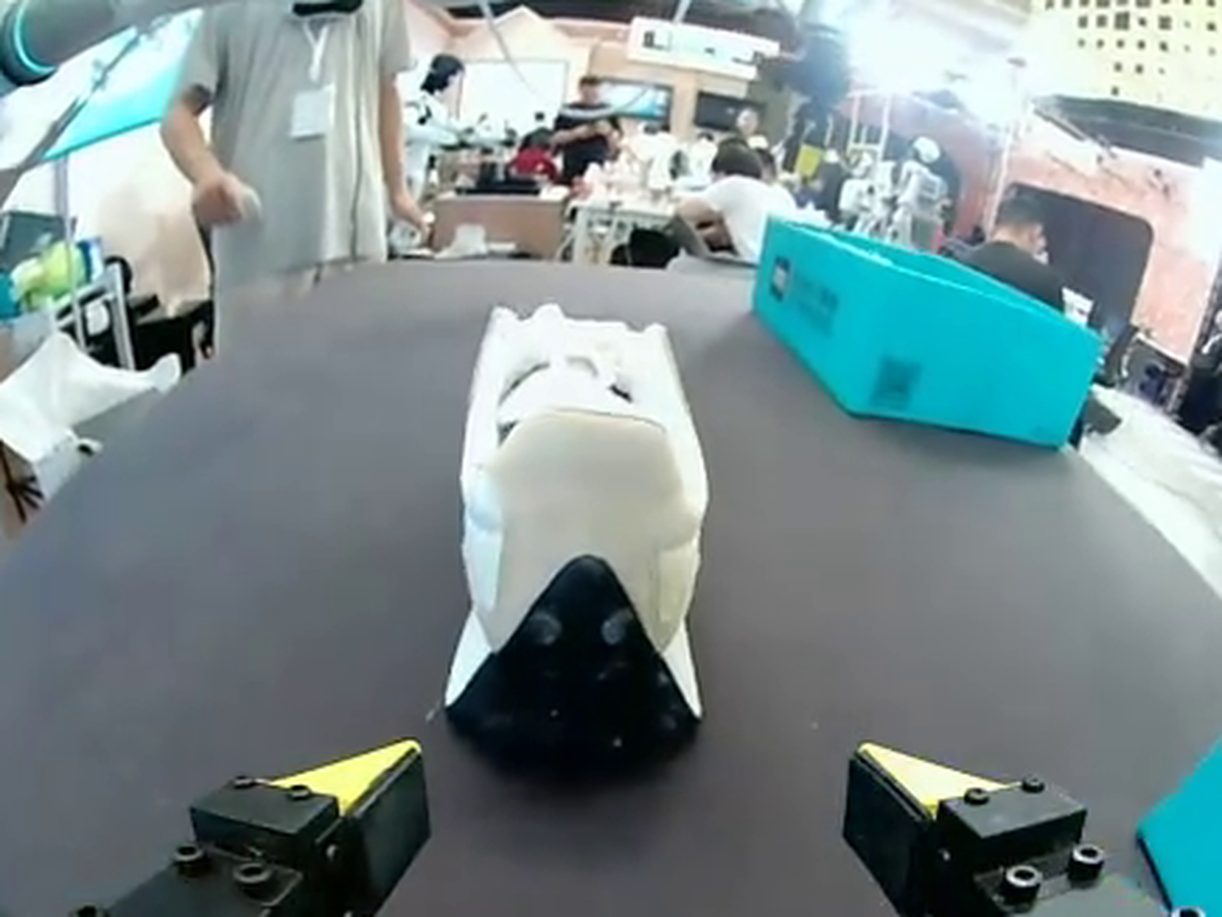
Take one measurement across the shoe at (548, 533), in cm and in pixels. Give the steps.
Actual size ≈ 7.0 cm
Edge pixels: (464, 530), (699, 539)
Size in the image = √((699 - 464)² + (539 - 530)²) = 235 px
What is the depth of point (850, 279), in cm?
48.4
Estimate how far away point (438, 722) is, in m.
0.20
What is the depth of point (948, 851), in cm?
6.6
